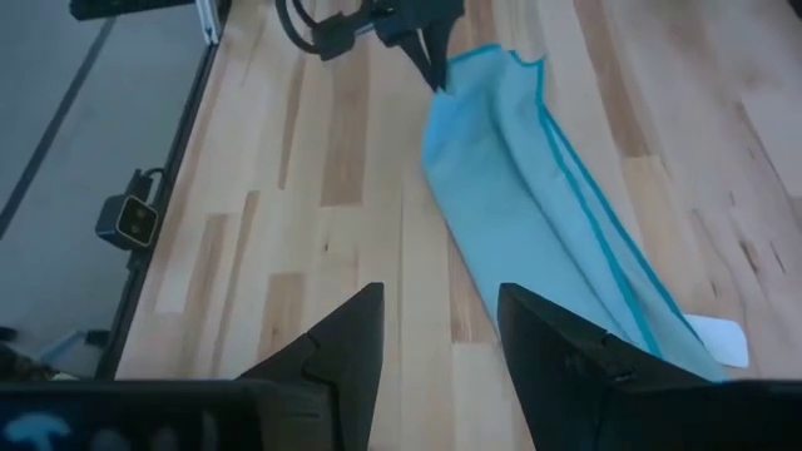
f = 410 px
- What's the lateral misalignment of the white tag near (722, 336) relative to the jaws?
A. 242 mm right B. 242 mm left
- A.
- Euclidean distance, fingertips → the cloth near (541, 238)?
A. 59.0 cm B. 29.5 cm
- B.
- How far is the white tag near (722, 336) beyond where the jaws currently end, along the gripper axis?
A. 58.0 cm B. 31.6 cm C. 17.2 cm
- C.
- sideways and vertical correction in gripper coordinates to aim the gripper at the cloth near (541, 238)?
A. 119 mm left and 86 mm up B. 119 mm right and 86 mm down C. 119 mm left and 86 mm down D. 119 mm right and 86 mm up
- B.
